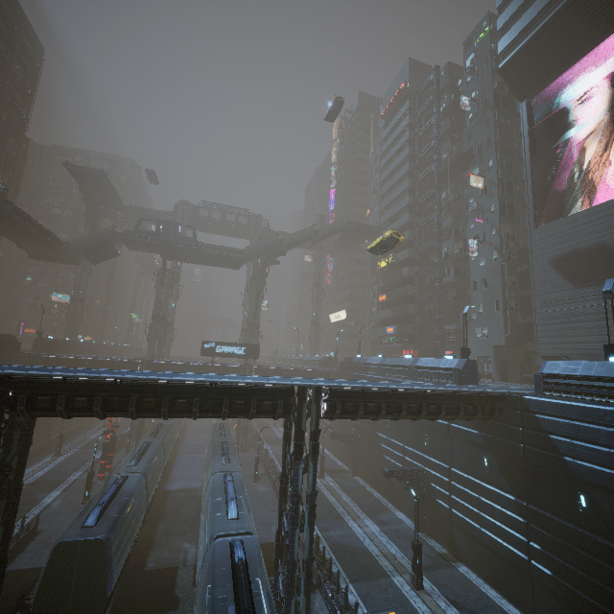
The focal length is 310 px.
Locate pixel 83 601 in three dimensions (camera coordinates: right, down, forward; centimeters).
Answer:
(-983, 1295, 1352)

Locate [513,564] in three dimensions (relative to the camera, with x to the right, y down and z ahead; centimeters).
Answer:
(1219, 1518, 1809)

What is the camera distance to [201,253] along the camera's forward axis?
49625 millimetres

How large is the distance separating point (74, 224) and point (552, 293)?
93867 millimetres

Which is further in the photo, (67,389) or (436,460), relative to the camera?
(436,460)

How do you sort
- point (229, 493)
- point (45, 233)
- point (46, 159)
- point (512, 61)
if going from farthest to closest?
point (46, 159), point (45, 233), point (512, 61), point (229, 493)

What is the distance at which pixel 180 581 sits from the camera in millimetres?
19531

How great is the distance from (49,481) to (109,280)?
5499cm

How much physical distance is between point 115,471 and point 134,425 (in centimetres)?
661

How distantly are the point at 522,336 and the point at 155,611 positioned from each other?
127ft

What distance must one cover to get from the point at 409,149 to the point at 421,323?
2960 centimetres

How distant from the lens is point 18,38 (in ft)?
148

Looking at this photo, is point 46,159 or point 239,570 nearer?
point 239,570

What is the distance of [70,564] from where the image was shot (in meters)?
13.6

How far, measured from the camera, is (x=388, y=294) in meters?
52.8

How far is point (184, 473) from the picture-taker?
122 ft

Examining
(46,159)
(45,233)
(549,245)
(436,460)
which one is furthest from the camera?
(46,159)

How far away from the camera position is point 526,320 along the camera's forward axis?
123 ft

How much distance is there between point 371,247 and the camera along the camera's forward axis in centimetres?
3072

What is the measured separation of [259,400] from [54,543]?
19.2 meters

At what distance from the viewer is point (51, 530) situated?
22.3 metres

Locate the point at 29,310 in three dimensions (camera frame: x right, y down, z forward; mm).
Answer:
(-64176, 776, 70938)

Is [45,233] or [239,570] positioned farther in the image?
[45,233]
